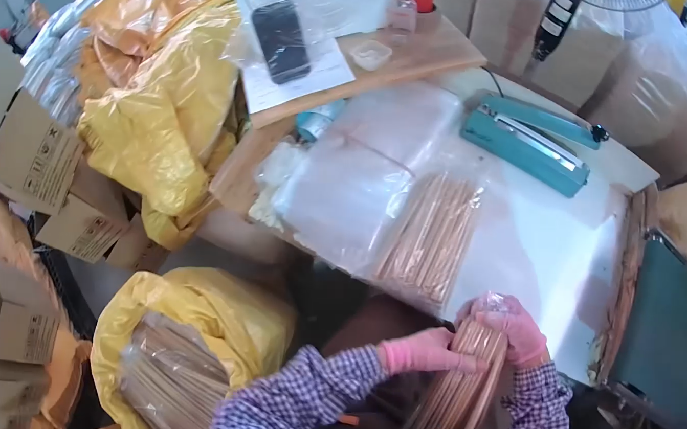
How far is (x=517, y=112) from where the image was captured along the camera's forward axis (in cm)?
58.2

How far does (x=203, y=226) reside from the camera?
85.4cm

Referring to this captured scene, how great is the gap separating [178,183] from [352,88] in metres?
0.428

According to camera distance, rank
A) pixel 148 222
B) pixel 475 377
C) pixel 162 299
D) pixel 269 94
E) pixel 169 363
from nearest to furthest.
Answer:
pixel 475 377, pixel 162 299, pixel 169 363, pixel 269 94, pixel 148 222

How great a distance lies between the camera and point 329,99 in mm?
592

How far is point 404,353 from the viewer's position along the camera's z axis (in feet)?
1.214

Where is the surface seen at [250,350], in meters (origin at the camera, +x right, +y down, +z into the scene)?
(-0.150, 0.210, 0.449)

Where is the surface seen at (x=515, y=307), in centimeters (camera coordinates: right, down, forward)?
(22.6, 12.2, 36.1)

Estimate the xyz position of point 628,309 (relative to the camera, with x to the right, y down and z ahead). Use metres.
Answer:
(0.603, 0.194, 0.444)

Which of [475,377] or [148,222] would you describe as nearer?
[475,377]

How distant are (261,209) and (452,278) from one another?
1.334 feet

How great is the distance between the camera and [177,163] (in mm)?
625

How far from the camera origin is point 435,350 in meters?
0.364

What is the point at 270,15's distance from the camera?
1.528 ft

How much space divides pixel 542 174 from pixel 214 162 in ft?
2.532

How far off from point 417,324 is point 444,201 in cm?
24.7

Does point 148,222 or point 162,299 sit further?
point 148,222

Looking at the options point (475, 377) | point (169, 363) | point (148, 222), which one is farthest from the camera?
point (148, 222)

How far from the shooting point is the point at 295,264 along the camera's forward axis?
993mm

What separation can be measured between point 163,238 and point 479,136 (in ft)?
2.763

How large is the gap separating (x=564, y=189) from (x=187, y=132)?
878mm

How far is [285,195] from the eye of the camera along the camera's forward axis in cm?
63.3
